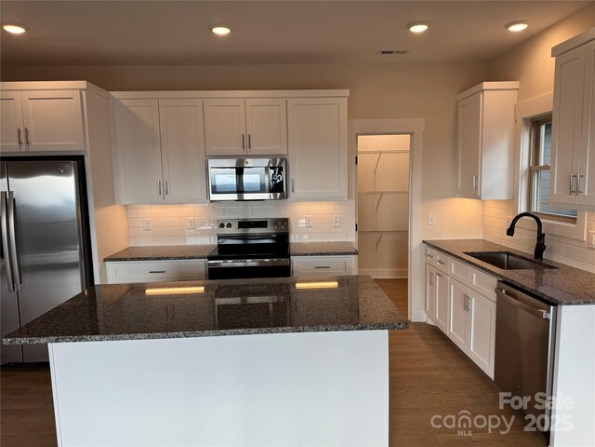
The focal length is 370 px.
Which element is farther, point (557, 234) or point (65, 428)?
point (557, 234)

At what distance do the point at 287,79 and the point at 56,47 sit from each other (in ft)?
6.47

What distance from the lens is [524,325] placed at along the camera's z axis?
2.16m

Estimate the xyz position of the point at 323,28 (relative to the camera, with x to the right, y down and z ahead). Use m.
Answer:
(0.20, -1.45, 2.77)

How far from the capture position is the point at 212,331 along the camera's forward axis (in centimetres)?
150

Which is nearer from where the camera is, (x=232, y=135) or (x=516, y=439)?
(x=516, y=439)

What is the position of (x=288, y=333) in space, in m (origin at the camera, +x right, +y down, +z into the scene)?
(-0.04, 0.50, 1.68)

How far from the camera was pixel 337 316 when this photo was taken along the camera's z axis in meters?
1.64

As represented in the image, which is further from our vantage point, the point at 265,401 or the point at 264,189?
the point at 264,189

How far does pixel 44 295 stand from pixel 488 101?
13.4 ft

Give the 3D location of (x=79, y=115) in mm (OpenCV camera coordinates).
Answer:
(-1770, -872, 3029)

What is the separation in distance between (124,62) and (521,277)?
374 centimetres

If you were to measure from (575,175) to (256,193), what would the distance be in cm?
235

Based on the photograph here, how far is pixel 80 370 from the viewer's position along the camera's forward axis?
5.36 feet

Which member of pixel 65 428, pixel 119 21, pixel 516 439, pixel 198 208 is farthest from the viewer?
pixel 198 208

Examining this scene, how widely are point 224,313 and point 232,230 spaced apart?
2.12 meters

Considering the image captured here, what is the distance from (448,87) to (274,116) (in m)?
1.78

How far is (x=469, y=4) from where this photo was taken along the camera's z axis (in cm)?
241

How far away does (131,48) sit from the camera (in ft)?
10.3

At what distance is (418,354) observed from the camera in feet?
10.6

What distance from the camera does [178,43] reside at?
9.96 ft

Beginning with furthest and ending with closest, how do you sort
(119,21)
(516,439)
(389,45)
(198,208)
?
1. (198,208)
2. (389,45)
3. (119,21)
4. (516,439)

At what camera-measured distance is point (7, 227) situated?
290 centimetres
